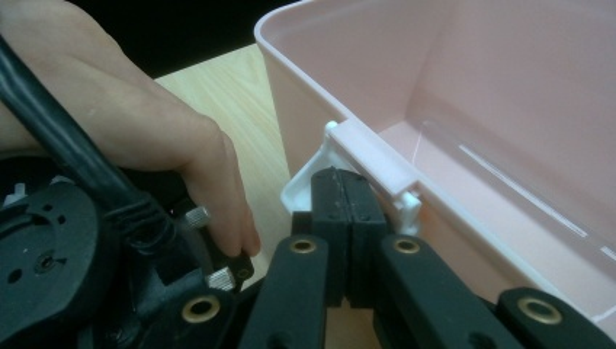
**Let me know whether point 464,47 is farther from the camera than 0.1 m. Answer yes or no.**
yes

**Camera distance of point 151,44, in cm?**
~41.3 cm

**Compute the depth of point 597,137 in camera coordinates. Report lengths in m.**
~0.185 m

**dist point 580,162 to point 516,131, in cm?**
~4.2 cm

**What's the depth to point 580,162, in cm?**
~20.0 cm

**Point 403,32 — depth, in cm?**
~22.0 cm

